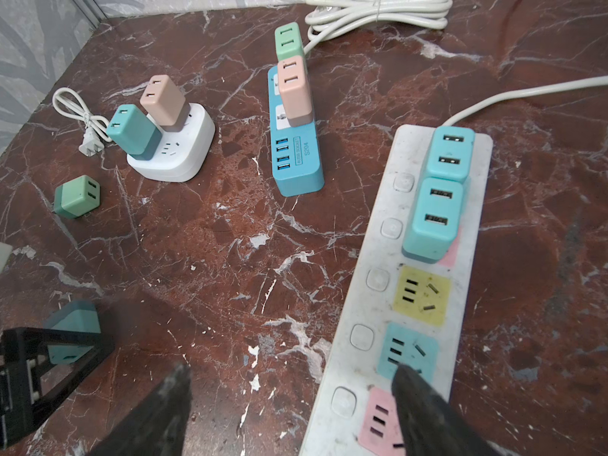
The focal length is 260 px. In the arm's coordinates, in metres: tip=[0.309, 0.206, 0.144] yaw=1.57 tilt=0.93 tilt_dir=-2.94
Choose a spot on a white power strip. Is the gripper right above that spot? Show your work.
White power strip: pixel (334, 434)
Going straight down, the gripper lands at: (323, 367)
Gap right in the image ≈ 0.005 m
Gap up in the image ≈ -0.037 m
Image right, in the arm's axes = (cos(yaw), sin(yaw)) = (cos(1.57), sin(1.57)) = (0.001, 1.000)
Image up, in the arm's axes = (-sin(yaw), cos(yaw)) = (-1.000, 0.001)
Move = gap right * image right + gap up * image up = 0.005 * (0.001, 1.000) + (-0.037) * (-1.000, 0.001) = (0.037, 0.005) m
New position = tip + move = (0.309, 0.206) + (0.037, 0.005) = (0.346, 0.211) m
Length of the move = sqrt(0.037^2 + 0.005^2) = 0.037 m
Lined up (within 0.02 m)? 0.037 >= 0.02, so no
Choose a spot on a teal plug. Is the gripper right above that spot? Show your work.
Teal plug: pixel (132, 130)
Going straight down, the gripper lands at: (323, 367)
Gap right in the image ≈ -0.194 m
Gap up in the image ≈ 0.222 m
Image right, in the arm's axes = (cos(yaw), sin(yaw)) = (cos(1.57), sin(1.57)) = (0.001, 1.000)
Image up, in the arm's axes = (-sin(yaw), cos(yaw)) = (-1.000, 0.001)
Move = gap right * image right + gap up * image up = -0.194 * (0.001, 1.000) + 0.222 * (-1.000, 0.001) = (-0.222, -0.194) m
New position = tip + move = (0.309, 0.206) + (-0.222, -0.194) = (0.087, 0.012) m
Length of the move = sqrt((-0.222)^2 + (-0.194)^2) = 0.295 m
Lined up (within 0.02 m)? 0.295 >= 0.02, so no
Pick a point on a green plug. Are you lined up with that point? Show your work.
Green plug: pixel (79, 193)
Going straight down, the gripper lands at: (323, 367)
Gap right in the image ≈ -0.306 m
Gap up in the image ≈ 0.189 m
Image right, in the arm's axes = (cos(yaw), sin(yaw)) = (cos(1.57), sin(1.57)) = (0.001, 1.000)
Image up, in the arm's axes = (-sin(yaw), cos(yaw)) = (-1.000, 0.001)
Move = gap right * image right + gap up * image up = -0.306 * (0.001, 1.000) + 0.189 * (-1.000, 0.001) = (-0.189, -0.306) m
New position = tip + move = (0.309, 0.206) + (-0.189, -0.306) = (0.120, -0.100) m
Length of the move = sqrt((-0.189)^2 + (-0.306)^2) = 0.360 m
Lined up (within 0.02 m)? 0.360 >= 0.02, so no
